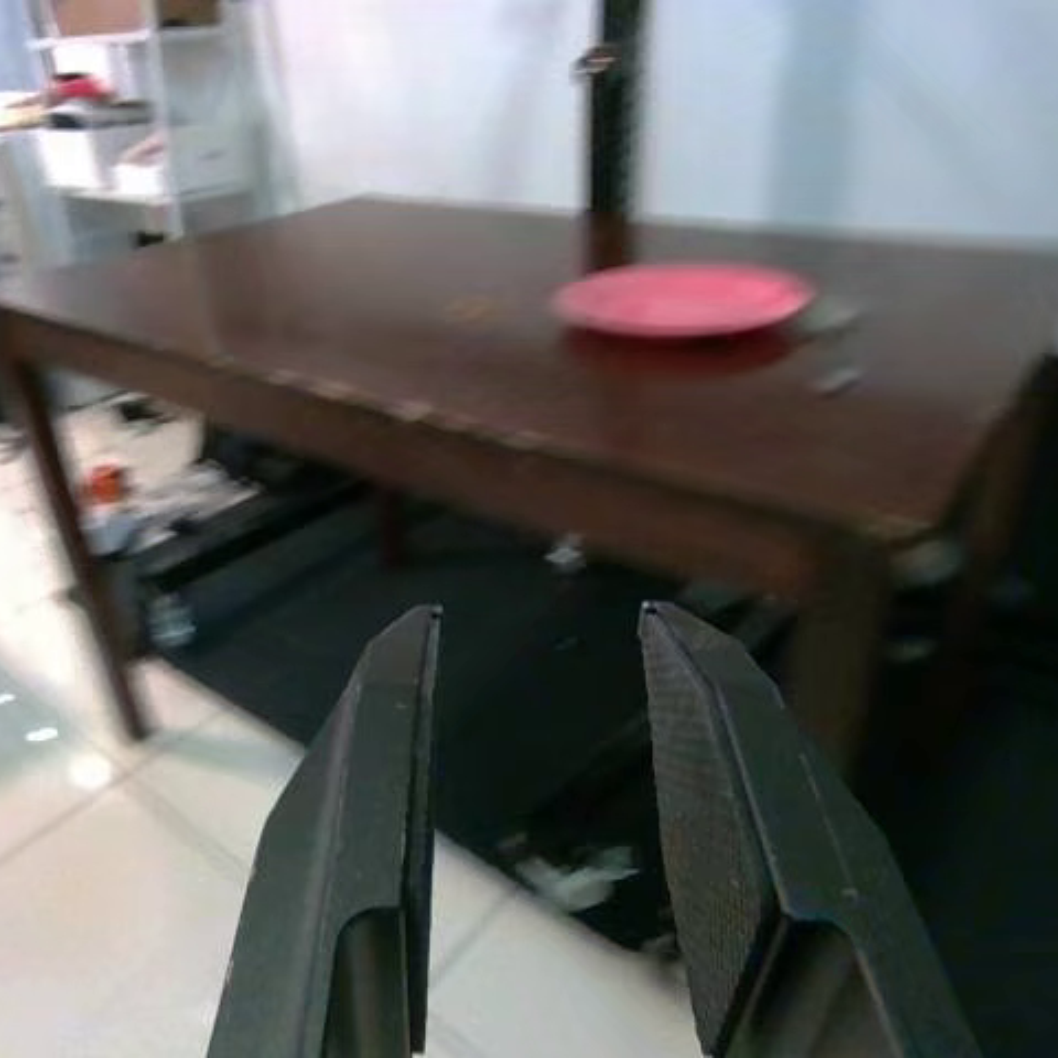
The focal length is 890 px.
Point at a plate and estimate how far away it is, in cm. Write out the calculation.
Location: (684, 294)
Edge pixels: (552, 305), (810, 305)
Span in pixels = 810 − 552 = 258 px
Real span ≈ 21.4 cm
Depth = focal length × real span / span in pixels = 890 × 21.4 / 258 = 73.8 cm
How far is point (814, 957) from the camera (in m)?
0.07
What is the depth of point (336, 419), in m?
0.66
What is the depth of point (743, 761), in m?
0.08
